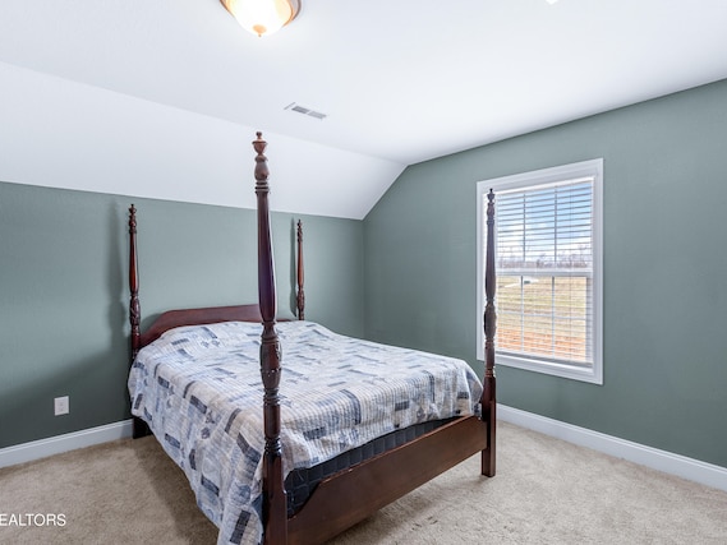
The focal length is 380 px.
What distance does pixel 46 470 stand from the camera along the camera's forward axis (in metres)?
2.43

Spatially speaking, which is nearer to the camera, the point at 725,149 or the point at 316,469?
the point at 316,469

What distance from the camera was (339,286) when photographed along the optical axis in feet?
14.2

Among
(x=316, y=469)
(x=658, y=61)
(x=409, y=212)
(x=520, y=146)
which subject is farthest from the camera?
(x=409, y=212)

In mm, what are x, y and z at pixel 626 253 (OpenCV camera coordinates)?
(1767, -128, 2584)

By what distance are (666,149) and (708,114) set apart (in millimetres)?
257

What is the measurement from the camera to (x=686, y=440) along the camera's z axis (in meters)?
2.35

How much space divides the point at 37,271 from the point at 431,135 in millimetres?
3042

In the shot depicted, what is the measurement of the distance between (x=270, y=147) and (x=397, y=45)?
62.9 inches

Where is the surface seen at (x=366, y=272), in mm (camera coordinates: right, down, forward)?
(28, 1, 4524)

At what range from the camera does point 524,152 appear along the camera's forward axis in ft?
10.1

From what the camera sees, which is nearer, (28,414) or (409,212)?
(28,414)

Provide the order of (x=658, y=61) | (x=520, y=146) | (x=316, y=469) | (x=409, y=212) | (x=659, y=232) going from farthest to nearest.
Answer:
1. (x=409, y=212)
2. (x=520, y=146)
3. (x=659, y=232)
4. (x=658, y=61)
5. (x=316, y=469)

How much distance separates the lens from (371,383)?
76.4 inches

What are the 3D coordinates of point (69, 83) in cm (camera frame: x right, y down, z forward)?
(-165, -106, 213)

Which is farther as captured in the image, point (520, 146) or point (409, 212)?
point (409, 212)

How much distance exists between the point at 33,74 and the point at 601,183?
3.51 metres

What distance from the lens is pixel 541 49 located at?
1.89 meters

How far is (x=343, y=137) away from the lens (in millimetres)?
3145

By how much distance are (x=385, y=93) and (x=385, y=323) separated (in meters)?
2.56

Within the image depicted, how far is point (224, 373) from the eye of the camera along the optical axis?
219 cm

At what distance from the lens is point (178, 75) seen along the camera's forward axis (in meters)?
2.09

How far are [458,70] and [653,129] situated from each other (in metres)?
1.41
